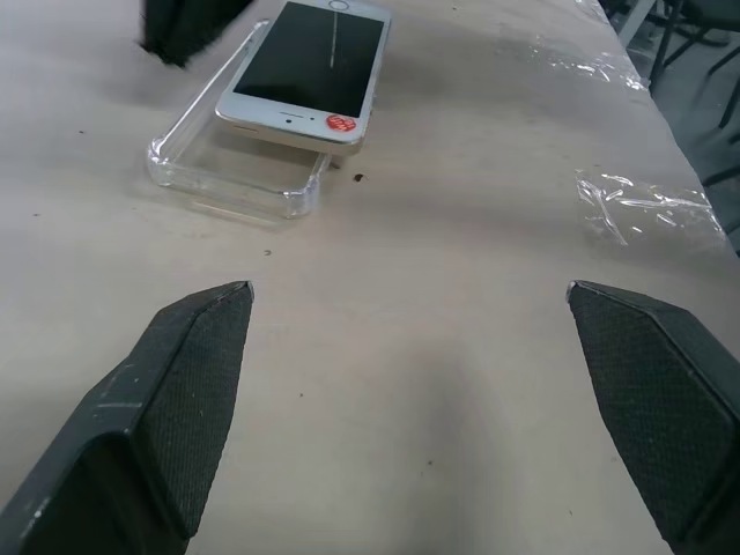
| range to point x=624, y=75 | 28.1 cm |
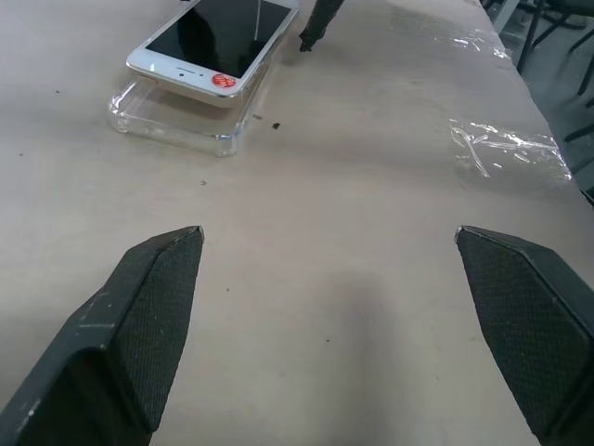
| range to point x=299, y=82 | 20.7 cm |
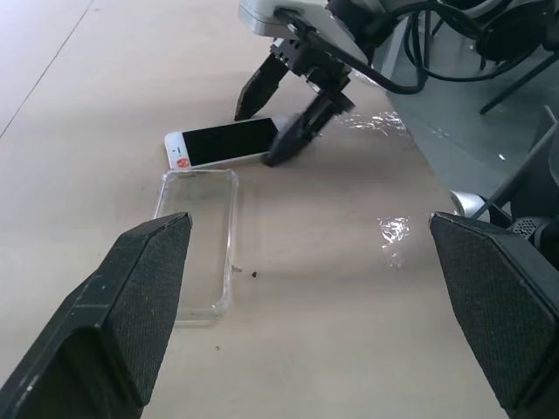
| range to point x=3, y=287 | 21.0 cm |
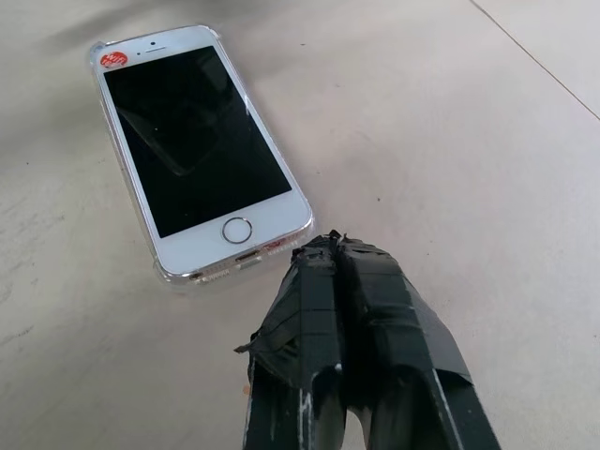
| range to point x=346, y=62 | 18.9 cm |
